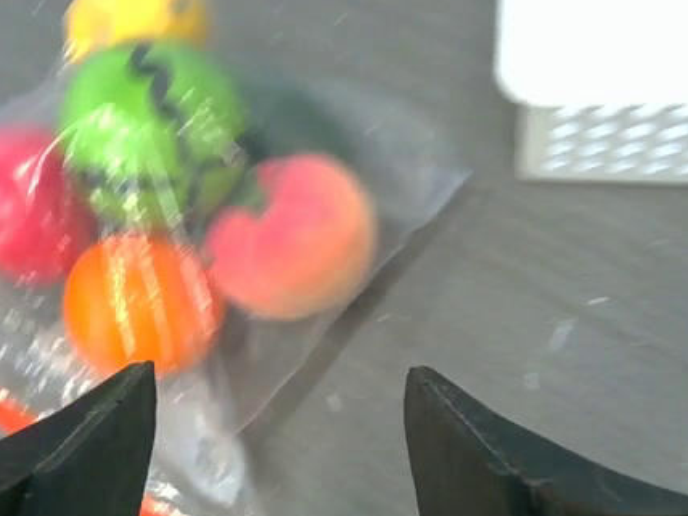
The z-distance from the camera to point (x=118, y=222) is twenty-eight centimetres.
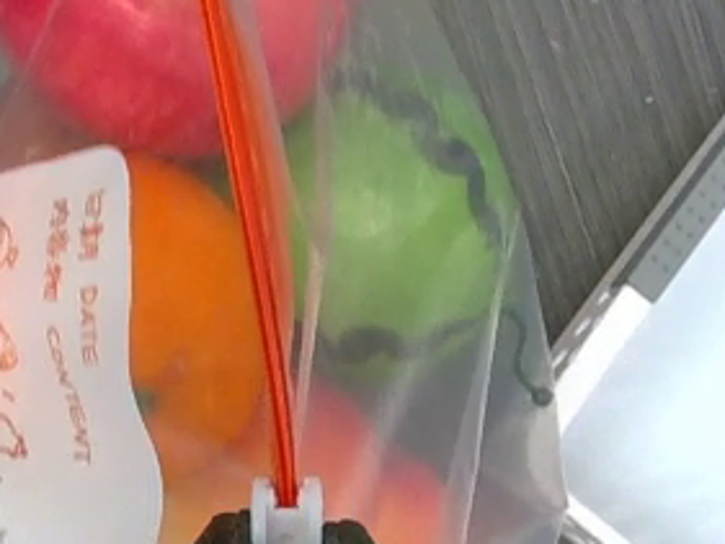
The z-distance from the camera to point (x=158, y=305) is seventeen centimetres.
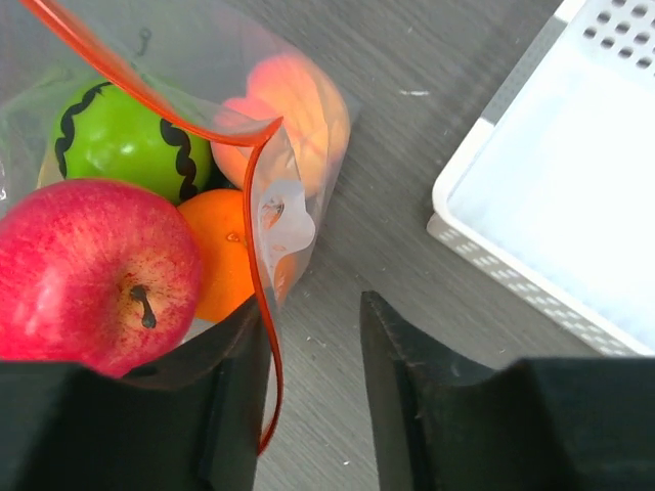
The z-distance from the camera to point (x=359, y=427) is thirty centimetres.
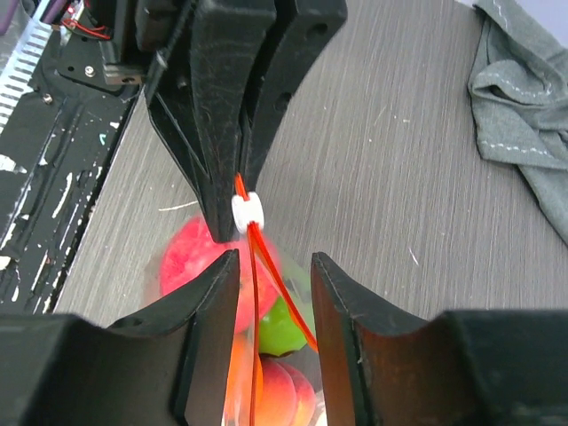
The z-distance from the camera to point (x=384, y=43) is fifty centimetres.
